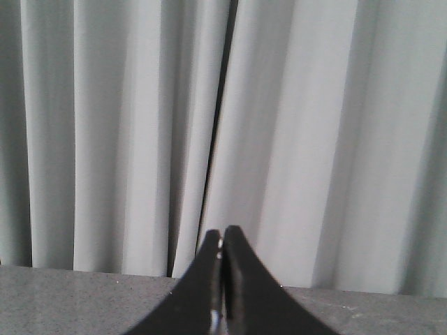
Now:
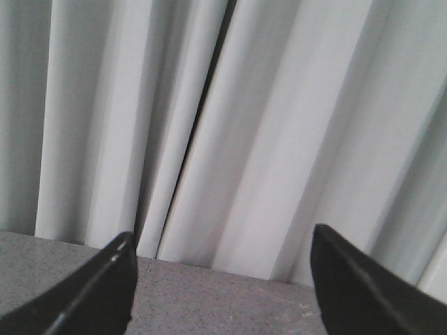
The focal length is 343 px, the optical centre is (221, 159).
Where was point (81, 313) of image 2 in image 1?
on the gripper
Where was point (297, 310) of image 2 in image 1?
[345, 313]
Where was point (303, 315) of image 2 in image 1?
[352, 316]
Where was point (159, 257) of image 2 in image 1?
hidden
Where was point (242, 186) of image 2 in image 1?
[267, 193]
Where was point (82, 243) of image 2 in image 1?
[119, 274]
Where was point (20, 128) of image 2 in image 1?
[53, 166]
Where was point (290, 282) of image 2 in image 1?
[334, 287]
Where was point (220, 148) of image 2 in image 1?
[240, 156]
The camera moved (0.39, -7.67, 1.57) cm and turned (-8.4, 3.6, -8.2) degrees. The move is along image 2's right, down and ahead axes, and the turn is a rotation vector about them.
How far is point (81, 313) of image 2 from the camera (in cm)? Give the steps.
Match in image 1: it moves with the camera, so can't triangulate
Estimated depth ≈ 7.2 cm
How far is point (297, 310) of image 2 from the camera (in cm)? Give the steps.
Match in image 1: (345, 313)
Lens distortion: small
With the camera's turn undone = (345, 313) rotated by (8.4, -3.6, 8.2) degrees = (297, 267)
Shift in y = 267 - 310 = -43 px
Pixels from centre = 267 - 159 = 108 px
Depth = (focal length × move down - pixels from centre × move ahead) / shift = (343 × (-7.67) - 108 × 1.57) / (-43) = (-2630.81 - 169.56) / (-43) = -2800.37 / (-43) = 65.1 cm
